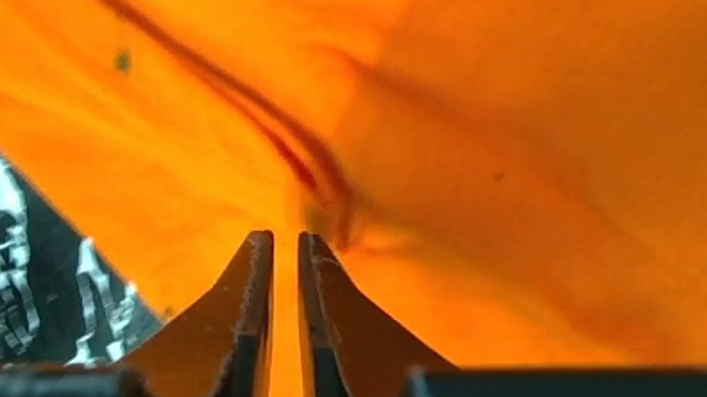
To get my fingers lined up with the orange cloth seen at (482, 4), which way and how far do I move sideways? Tell me briefly.
4 centimeters right, approximately.
Going 1 centimeter along the direction the fingers point: short of the orange cloth still? (yes/no)
Yes.
